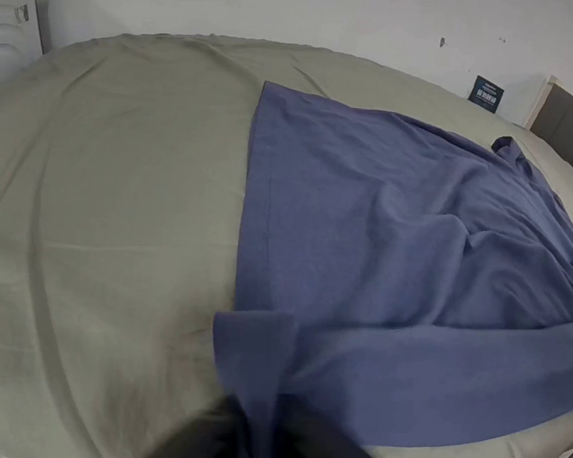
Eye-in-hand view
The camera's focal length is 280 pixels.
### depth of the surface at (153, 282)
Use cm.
It's about 15.9 centimeters away.

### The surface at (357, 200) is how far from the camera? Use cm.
24.3 centimeters or so.

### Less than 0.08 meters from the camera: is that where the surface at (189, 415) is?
no

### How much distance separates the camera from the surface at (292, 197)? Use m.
Close to 0.235 meters.

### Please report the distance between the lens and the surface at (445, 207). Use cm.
It's roughly 26.4 centimeters from the lens.

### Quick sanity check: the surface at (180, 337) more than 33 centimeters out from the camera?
no

